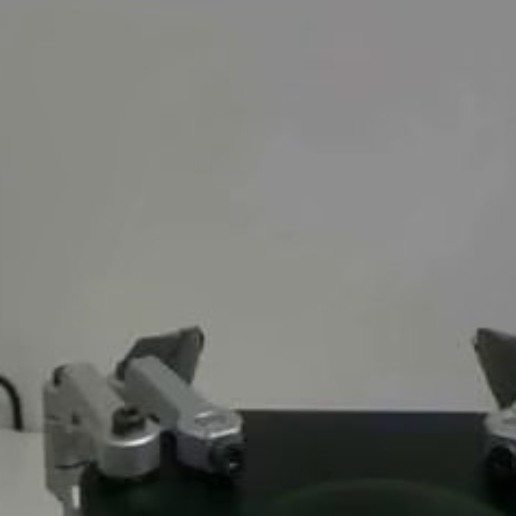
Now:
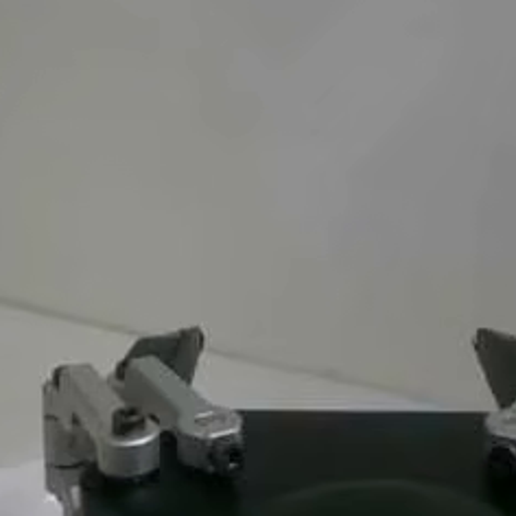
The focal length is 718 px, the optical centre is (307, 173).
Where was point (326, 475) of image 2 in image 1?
on the gripper
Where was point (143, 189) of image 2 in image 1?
[231, 323]
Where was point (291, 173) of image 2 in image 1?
[370, 297]
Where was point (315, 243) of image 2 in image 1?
[401, 361]
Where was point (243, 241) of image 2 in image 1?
[331, 365]
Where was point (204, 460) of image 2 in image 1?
on the gripper
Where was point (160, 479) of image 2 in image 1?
on the gripper
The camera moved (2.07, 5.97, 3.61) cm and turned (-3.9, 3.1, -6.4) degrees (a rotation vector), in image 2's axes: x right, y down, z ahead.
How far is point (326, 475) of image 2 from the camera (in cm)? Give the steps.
Match in image 1: it moves with the camera, so can't triangulate
Depth ≈ 14.3 cm
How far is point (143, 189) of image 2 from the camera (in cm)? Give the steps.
Match in image 1: (231, 323)
Lens distortion: small
Without the rotation = (231, 323) rotated by (3.9, -3.1, 6.4) degrees = (179, 262)
Shift in y = 262 − 189 = 73 px
Pixels from centre = 262 − 173 = 89 px
Depth = (focal length × move down − pixels from centre × move ahead) ÷ shift = (718 × 5.97 − 89 × 3.61) ÷ 73 = (4286.46 − 321.29) ÷ 73 = 3965.17 ÷ 73 = 54.3 cm
